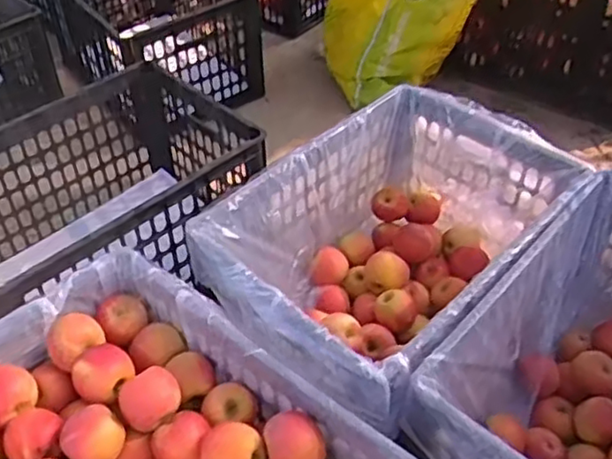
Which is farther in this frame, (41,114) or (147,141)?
(147,141)

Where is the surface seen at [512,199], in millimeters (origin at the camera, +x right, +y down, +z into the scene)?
(308, -47, 1035)

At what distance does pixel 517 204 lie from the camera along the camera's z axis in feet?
3.397

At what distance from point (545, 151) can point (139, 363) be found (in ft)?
1.984

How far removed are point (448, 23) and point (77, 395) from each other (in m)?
0.983

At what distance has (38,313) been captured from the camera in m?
0.772

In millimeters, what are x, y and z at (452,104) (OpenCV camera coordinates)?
(218, -188, 1016)

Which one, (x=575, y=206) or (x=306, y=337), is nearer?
(x=306, y=337)

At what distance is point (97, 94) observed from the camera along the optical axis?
110.7cm

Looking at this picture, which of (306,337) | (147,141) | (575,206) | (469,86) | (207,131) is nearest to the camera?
(306,337)

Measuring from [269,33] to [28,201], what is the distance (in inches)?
30.87

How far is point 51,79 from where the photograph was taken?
1367 millimetres

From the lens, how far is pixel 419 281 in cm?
105.8

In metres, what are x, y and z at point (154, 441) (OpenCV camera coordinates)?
(-0.163, 0.228, 0.725)

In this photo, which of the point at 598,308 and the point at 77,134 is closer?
the point at 598,308

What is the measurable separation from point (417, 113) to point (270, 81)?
530 millimetres

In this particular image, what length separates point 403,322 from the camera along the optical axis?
0.965 metres

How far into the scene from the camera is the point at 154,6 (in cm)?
164.9

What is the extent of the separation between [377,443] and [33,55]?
106.6 cm

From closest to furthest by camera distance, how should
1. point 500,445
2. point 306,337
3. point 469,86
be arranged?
point 500,445 → point 306,337 → point 469,86

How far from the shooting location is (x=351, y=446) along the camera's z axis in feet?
2.261

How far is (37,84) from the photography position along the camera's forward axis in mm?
1354

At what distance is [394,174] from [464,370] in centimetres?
44.0
